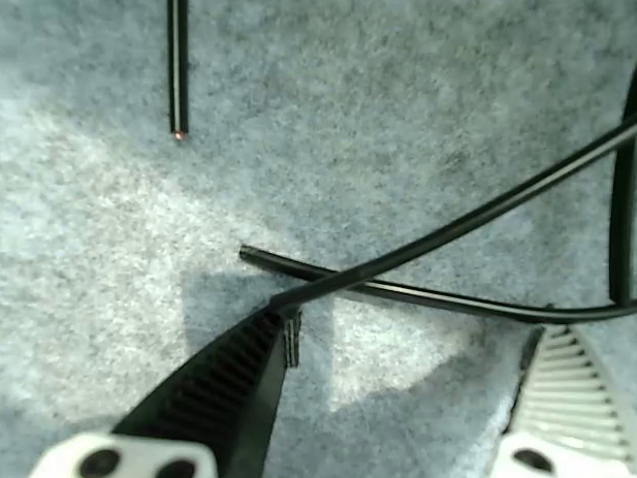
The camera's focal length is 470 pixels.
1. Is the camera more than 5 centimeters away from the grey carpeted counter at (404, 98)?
yes
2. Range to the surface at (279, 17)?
About 11.3 centimeters from the camera.
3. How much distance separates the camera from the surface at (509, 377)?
I'd say 13.7 centimeters.
